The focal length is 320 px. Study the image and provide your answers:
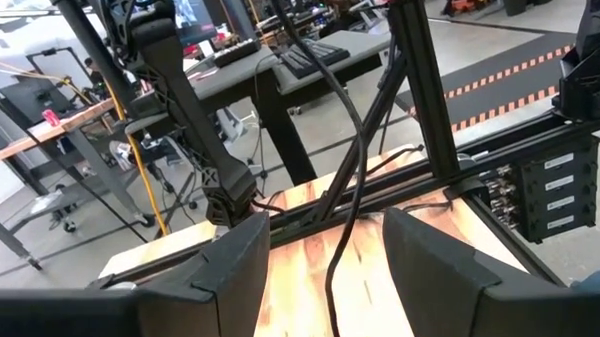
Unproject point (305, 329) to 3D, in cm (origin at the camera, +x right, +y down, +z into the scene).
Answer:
(0.7, 20.8, 41.8)

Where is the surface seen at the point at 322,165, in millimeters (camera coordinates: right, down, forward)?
(164, -22, 2359)

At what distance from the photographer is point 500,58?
2728mm

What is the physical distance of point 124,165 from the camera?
2767 millimetres

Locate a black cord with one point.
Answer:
(362, 165)

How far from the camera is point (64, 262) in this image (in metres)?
2.66

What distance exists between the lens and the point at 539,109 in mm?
1885

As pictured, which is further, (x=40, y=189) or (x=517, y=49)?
(x=40, y=189)

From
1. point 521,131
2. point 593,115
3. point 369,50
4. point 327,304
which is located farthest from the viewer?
point 369,50

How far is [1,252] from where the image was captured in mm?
3278

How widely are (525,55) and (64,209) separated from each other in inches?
179.37

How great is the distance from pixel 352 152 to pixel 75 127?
248.3 centimetres

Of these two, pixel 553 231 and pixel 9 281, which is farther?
pixel 9 281

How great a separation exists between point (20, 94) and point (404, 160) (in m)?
3.99

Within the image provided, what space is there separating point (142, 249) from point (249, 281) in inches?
31.02

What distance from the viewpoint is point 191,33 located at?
1077 millimetres

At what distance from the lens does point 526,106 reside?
6.423 feet

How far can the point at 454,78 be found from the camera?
2.73 m
